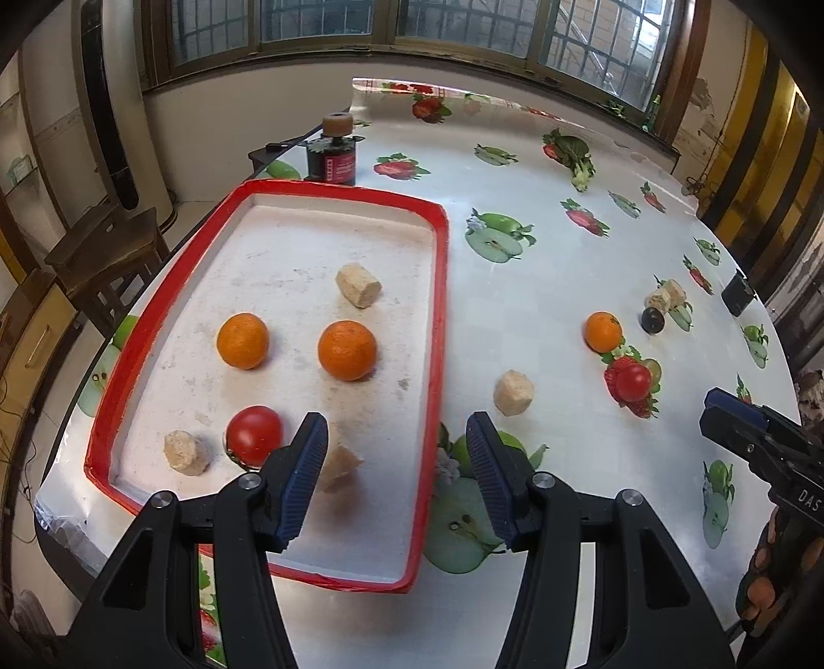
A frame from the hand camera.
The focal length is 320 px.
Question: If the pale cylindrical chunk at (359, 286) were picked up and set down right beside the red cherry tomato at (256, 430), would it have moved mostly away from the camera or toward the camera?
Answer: Toward the camera

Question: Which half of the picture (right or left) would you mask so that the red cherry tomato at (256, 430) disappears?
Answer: Left

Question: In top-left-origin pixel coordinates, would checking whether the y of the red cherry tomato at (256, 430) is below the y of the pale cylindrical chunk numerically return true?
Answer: No

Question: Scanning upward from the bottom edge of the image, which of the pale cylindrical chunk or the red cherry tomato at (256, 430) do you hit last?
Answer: The pale cylindrical chunk

